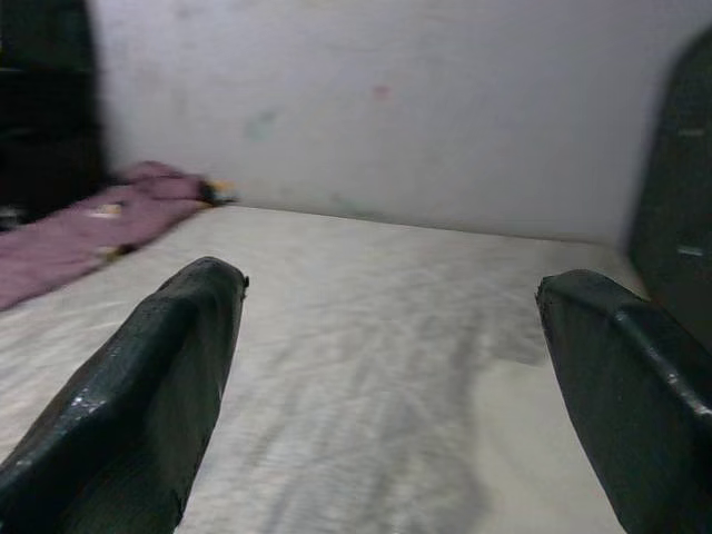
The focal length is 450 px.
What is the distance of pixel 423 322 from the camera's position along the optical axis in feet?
2.926

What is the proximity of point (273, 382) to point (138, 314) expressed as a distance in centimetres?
69.9

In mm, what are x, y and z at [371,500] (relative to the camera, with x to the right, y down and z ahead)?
(17, 287, 540)

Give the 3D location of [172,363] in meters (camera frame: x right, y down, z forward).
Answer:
(-0.026, 0.014, 0.063)

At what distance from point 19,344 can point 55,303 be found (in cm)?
15.4

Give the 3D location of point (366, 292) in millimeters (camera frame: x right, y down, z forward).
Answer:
(22, 70, 1009)

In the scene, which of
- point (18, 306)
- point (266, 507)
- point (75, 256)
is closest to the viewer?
point (266, 507)

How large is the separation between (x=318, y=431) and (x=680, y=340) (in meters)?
0.625

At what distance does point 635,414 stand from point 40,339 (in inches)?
40.37

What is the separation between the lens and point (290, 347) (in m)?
0.819

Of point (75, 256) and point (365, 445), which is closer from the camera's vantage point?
point (365, 445)

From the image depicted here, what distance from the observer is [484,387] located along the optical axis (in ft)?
1.959

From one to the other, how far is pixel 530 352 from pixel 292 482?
0.472 m

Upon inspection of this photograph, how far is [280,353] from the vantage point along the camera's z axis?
806mm

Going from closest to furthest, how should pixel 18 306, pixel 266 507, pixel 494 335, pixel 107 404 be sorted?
1. pixel 107 404
2. pixel 266 507
3. pixel 494 335
4. pixel 18 306

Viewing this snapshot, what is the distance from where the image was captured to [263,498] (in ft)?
1.775

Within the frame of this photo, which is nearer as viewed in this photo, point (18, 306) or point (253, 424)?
point (253, 424)

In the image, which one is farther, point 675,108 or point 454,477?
point 675,108

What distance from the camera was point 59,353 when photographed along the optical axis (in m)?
0.818

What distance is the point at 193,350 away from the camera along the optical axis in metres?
0.070

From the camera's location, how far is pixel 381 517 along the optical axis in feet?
1.705

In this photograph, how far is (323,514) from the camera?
523 millimetres
